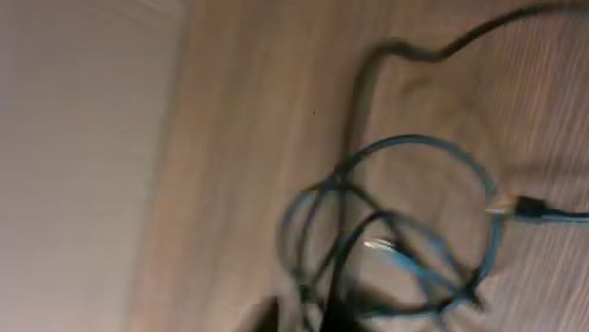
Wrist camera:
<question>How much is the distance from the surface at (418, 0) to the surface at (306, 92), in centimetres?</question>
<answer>12.0 centimetres.</answer>
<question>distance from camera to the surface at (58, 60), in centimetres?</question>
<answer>36.9 centimetres.</answer>
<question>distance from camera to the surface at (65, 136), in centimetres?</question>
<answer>39.1 centimetres.</answer>
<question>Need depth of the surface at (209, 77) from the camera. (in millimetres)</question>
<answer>431 millimetres.</answer>
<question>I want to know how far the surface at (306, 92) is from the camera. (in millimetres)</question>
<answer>354 millimetres.</answer>
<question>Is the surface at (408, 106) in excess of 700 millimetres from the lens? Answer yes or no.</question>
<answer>No.</answer>
